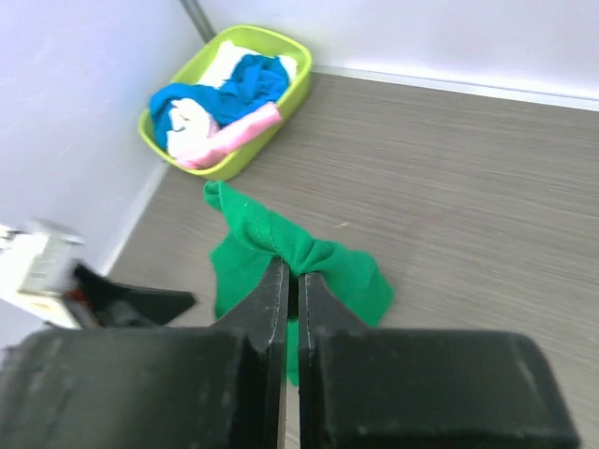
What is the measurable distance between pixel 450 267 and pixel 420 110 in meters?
0.32

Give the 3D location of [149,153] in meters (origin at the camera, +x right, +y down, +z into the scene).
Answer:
(-0.352, -0.163, 0.848)

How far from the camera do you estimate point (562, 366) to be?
488mm

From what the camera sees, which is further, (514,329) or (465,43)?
(465,43)

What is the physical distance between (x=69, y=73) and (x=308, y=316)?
0.76 metres

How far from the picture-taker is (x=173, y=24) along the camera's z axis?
0.81 meters

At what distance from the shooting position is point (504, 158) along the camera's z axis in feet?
2.04

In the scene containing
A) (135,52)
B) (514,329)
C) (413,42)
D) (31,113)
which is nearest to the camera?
(514,329)

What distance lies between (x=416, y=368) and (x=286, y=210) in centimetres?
66.9

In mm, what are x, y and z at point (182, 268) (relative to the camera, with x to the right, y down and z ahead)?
(-231, 87, 712)

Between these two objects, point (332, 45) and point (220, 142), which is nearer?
point (220, 142)

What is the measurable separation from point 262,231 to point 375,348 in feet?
0.36

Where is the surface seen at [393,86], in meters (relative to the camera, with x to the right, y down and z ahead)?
(0.190, -0.282, 0.747)

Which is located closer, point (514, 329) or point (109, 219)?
point (514, 329)

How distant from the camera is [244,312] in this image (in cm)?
8.8

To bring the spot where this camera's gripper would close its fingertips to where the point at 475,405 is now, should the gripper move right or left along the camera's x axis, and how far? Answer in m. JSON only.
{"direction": "right", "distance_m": 0.017}

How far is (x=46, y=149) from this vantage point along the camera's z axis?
64.6 centimetres

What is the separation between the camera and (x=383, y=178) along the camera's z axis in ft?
2.20

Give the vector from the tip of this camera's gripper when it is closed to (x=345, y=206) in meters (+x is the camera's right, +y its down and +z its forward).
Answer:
(0.084, -0.050, 0.520)

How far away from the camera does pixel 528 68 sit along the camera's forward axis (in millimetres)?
633

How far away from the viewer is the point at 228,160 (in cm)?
69.2

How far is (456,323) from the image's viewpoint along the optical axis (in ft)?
1.79

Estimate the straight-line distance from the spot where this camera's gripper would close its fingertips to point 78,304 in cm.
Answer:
19.4

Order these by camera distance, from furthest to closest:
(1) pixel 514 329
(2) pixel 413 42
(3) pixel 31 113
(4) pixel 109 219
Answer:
(4) pixel 109 219, (2) pixel 413 42, (3) pixel 31 113, (1) pixel 514 329

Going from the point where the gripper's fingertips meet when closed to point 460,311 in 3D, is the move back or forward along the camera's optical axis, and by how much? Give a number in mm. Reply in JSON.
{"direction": "forward", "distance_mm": 399}

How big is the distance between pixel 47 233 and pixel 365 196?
52.1 centimetres

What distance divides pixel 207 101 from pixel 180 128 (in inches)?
3.38
